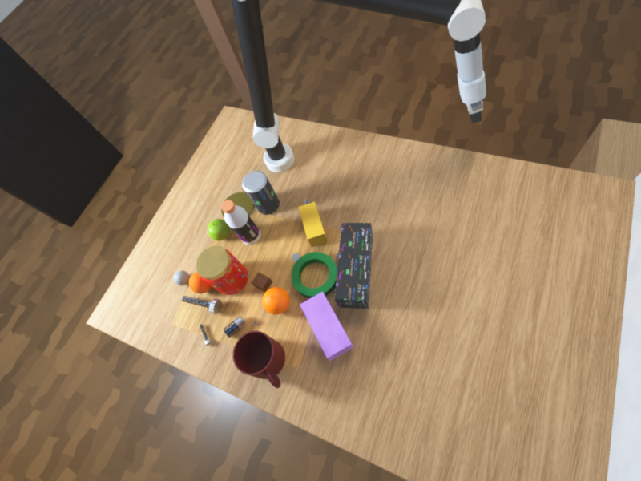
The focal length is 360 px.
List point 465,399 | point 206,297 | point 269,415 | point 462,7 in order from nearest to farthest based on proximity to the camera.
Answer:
point 462,7, point 465,399, point 206,297, point 269,415

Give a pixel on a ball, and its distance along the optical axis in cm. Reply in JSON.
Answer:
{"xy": [199, 284], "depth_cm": 89.7}

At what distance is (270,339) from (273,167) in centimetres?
50.7

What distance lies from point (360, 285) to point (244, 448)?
48.83 inches

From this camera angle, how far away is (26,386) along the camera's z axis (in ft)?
6.393

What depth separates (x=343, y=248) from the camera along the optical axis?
84.8cm

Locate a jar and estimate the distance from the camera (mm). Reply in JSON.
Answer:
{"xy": [222, 270], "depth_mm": 821}

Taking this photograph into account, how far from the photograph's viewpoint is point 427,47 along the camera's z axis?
2499mm

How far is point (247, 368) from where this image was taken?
0.808 metres

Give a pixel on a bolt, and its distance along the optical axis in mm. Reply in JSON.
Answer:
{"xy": [211, 306], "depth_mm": 880}

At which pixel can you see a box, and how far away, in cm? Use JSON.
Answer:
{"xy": [354, 266], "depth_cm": 82.3}

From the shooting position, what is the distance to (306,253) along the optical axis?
0.937m

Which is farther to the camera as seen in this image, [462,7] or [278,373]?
[278,373]

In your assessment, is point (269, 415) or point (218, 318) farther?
point (269, 415)

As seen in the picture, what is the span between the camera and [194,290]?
2.971ft

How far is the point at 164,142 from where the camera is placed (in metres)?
2.572

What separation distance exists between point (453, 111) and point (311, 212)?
66.73 inches

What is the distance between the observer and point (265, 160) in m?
1.054

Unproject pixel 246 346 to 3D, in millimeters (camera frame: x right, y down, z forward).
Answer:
(-167, 239, 818)

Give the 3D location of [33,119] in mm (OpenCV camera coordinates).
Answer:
(-1589, -667, 2007)

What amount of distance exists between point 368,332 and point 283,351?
20.0 cm
